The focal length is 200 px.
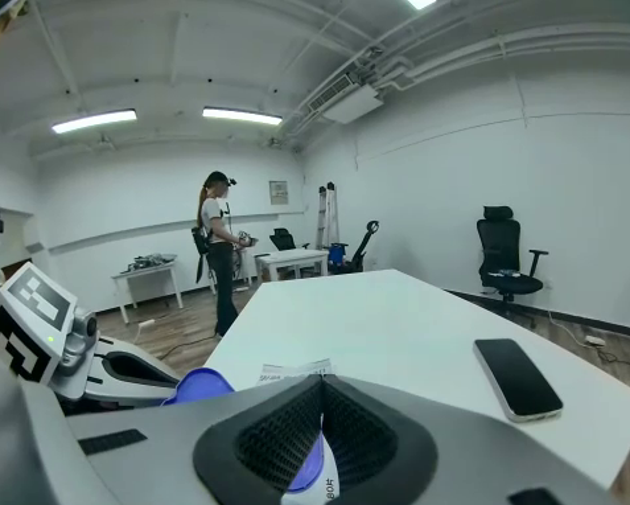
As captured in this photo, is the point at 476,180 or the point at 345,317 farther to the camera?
the point at 476,180

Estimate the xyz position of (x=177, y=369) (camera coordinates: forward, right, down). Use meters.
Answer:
(1.302, -1.161, 0.938)

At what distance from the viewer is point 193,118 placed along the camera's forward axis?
2926mm

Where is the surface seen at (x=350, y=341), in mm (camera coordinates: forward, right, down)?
(337, 65, 163)

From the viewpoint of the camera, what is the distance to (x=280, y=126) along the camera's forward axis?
3.36 m

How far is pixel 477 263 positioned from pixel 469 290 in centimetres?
35.8

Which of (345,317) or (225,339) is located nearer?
(225,339)

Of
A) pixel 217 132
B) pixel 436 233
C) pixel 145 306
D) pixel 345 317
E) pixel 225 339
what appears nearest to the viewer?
pixel 225 339

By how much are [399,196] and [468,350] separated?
294.0cm

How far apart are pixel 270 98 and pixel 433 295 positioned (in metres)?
3.84

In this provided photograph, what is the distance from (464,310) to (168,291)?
430.8 centimetres

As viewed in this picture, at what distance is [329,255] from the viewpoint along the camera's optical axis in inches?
106.88

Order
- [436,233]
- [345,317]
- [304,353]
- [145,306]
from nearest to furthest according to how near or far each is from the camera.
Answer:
[304,353] → [345,317] → [436,233] → [145,306]

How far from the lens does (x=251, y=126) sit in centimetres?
353.5

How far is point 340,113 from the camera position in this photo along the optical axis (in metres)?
2.81

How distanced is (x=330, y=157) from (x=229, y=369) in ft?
13.90

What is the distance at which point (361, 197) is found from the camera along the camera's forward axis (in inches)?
135.08

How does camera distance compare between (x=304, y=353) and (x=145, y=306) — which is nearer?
(x=304, y=353)

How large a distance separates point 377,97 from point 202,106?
273.9 centimetres

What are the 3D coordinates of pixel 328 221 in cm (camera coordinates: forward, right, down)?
(398.4, 26.2, -62.6)

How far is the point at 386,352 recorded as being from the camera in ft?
0.95

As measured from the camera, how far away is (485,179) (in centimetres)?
181.3

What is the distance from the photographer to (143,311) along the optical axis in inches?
103.99
